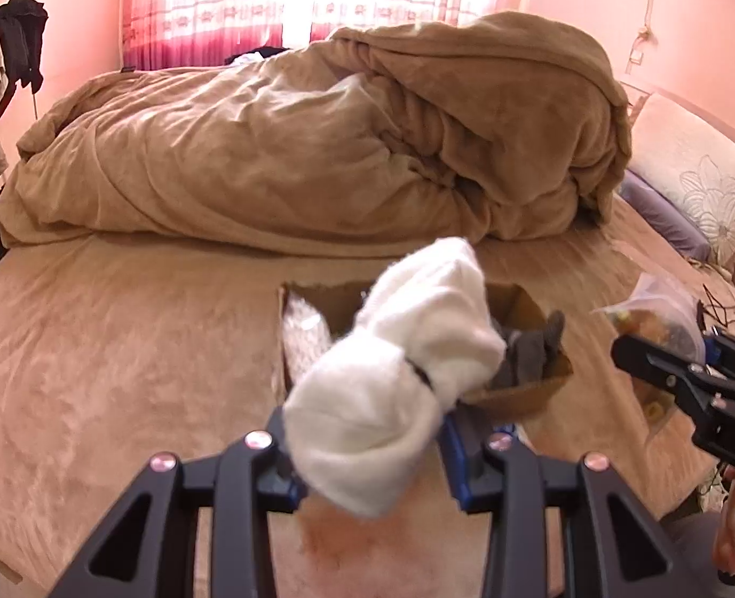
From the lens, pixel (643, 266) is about 52.9 centimeters away.
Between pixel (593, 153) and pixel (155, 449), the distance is 62.1 centimeters.
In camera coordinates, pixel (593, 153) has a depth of 35.4 centimeters.
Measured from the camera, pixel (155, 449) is 21.5 centimeters away.
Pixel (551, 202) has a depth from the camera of 47.8 centimeters.
